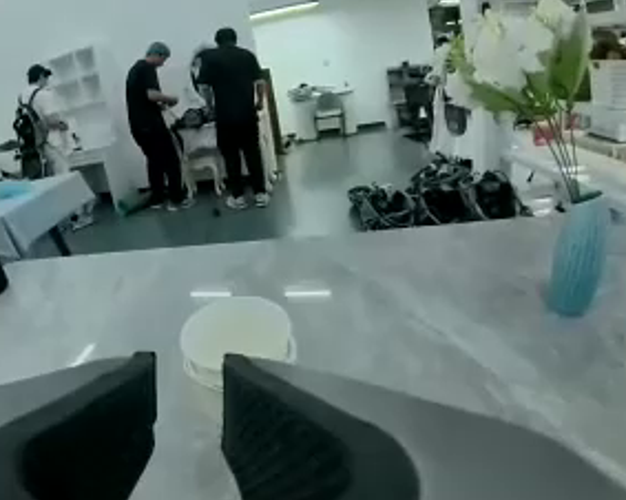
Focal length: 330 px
### I'm trying to figure out how much farther back point (x=284, y=78) is than point (x=74, y=242). Any idea? Reply in plain English.
2.47 metres behind.

### Depth reading at the cup at pixel (x=237, y=339)? Reply in plain English.
About 0.22 metres from the camera.

### Distance of point (x=381, y=350) from the lens? Reply in plain English.
About 0.34 metres from the camera.

### How much distance separates the camera from point (x=211, y=74)? Reply in plain English.
Looks like 2.47 metres.

### What's the depth to point (x=401, y=313)? Reply in plain English.
Depth: 0.39 metres.

### Would you say point (x=140, y=27) sits under 2 metres away from the camera? True or false?
False.

### How far from point (x=74, y=242) is the cup at pixel (x=237, y=339)? Reply in plain English.
It comes to 3.06 metres.

### How far is point (x=381, y=350) to point (x=211, y=74)? Reply in plain English.
roughly 2.78 metres

